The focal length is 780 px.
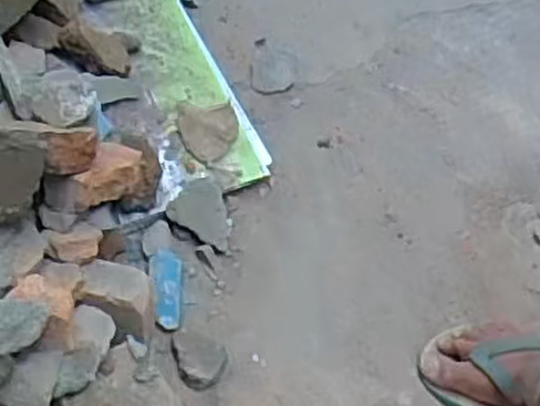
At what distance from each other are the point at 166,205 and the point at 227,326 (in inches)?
6.57

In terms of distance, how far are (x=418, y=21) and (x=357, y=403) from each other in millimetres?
600

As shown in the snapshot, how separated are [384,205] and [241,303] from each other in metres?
0.238

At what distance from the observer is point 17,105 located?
2.651 ft

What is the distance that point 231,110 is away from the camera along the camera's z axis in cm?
103.8

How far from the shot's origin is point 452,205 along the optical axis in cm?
105.1

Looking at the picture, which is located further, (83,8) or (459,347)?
(83,8)

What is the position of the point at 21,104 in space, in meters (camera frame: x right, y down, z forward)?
(-0.263, -0.104, 0.805)

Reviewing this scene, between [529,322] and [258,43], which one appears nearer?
[529,322]

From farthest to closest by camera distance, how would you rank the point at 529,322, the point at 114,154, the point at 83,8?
the point at 83,8 > the point at 529,322 > the point at 114,154

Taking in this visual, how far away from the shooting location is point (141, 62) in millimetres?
1046

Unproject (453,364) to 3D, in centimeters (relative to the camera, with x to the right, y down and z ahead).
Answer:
(20.2, 17.9, 90.1)

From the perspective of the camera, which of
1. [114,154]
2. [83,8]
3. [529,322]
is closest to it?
[114,154]

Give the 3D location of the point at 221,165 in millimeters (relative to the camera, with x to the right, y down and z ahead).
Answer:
(-62, -49, 1000)

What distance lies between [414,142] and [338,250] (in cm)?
20.6

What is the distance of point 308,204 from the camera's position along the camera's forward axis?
1.033m

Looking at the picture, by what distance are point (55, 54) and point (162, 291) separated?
0.347 metres

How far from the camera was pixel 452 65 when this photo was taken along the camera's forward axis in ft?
3.842

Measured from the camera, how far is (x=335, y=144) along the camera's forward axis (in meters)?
1.084

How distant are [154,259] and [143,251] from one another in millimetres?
23

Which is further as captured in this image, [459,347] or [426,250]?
[426,250]

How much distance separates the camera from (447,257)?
3.314ft

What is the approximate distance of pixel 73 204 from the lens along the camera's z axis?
81.7cm
